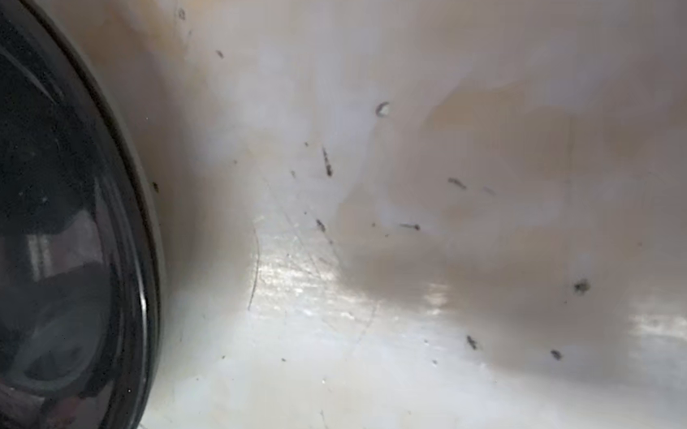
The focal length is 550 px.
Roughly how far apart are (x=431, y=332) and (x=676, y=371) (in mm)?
49

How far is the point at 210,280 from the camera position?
14.8cm

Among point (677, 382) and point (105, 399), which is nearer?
point (677, 382)

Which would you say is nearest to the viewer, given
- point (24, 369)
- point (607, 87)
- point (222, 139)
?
point (607, 87)

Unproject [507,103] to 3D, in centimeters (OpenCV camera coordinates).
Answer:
(3.2, -2.0, 11.6)

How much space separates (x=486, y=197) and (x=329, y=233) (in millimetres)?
37

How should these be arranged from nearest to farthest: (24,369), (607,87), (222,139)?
(607,87) < (222,139) < (24,369)

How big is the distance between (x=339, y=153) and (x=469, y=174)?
29mm

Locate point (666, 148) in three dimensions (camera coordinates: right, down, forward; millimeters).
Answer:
(58, -11, 111)

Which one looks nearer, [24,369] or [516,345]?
[516,345]

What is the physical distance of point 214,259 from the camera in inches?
5.76

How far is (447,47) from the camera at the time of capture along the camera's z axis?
0.384ft

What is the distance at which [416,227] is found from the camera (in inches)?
5.03

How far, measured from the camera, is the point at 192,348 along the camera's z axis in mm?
156

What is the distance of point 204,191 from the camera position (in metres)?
0.142

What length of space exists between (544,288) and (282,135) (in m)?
0.067

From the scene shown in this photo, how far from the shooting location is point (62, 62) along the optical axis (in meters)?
0.124

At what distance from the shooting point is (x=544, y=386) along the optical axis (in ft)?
0.421

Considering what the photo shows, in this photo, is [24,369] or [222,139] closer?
[222,139]

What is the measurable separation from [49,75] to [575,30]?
0.113 meters

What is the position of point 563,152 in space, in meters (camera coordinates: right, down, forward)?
(0.042, -0.011, 0.116)

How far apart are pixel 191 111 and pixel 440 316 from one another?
0.078 meters

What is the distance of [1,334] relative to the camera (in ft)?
0.541
